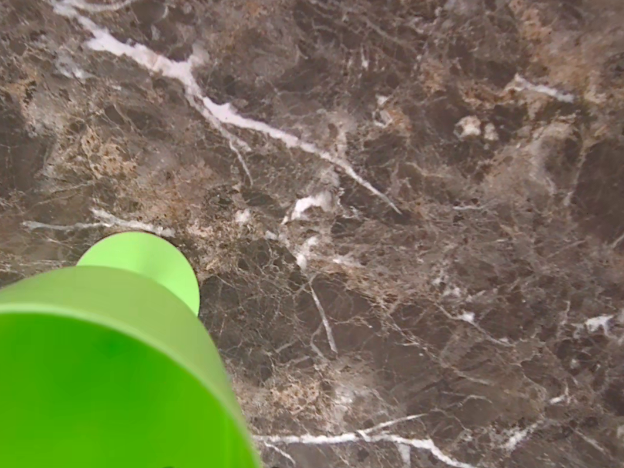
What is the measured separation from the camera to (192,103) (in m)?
0.213

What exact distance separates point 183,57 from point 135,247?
3.93 inches

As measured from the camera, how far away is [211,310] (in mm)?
226

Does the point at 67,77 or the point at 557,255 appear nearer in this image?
the point at 67,77

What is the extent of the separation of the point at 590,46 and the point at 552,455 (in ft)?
0.832

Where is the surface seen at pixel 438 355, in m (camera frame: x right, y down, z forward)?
(0.079, 0.075, 0.279)

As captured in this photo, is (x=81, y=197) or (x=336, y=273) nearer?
(x=81, y=197)

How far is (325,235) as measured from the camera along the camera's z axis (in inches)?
9.67

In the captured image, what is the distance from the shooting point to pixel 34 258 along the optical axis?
19.0cm

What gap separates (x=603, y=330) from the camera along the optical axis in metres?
0.319

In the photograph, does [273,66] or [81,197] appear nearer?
[81,197]

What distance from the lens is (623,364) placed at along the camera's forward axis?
1.075ft

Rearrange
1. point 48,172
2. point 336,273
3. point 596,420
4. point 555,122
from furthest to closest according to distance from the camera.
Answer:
point 596,420
point 555,122
point 336,273
point 48,172

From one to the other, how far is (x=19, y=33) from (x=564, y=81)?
31.3 cm

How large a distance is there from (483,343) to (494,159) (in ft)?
0.362

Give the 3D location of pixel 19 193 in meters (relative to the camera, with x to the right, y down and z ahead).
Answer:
(-0.157, -0.022, 0.185)

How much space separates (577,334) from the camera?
312 mm

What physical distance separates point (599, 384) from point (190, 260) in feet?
0.973

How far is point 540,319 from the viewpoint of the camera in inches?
11.86

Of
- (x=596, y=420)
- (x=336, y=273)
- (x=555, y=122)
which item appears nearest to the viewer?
(x=336, y=273)

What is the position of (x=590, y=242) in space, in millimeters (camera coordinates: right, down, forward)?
(174, 7, 307)

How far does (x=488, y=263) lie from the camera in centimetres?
28.4

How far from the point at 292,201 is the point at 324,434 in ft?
0.470
